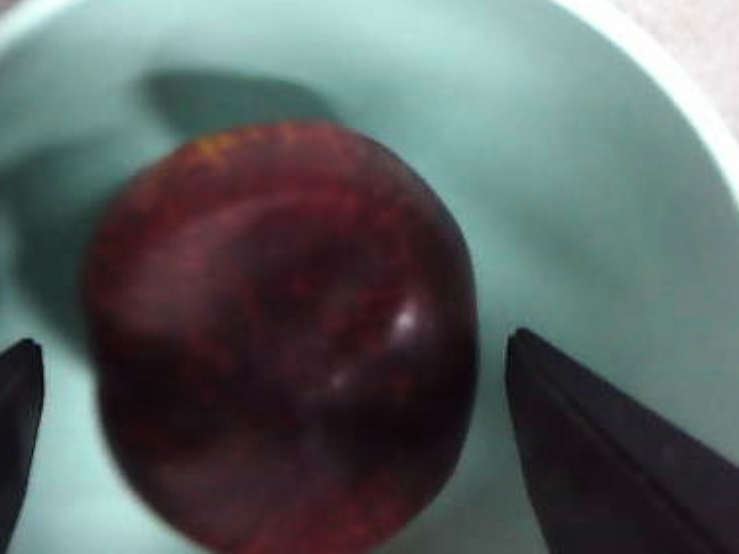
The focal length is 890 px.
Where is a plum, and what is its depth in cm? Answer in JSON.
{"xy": [282, 344], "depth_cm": 10.6}
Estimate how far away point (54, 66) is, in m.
0.119
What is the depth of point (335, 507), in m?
0.108
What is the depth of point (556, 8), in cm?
11.1
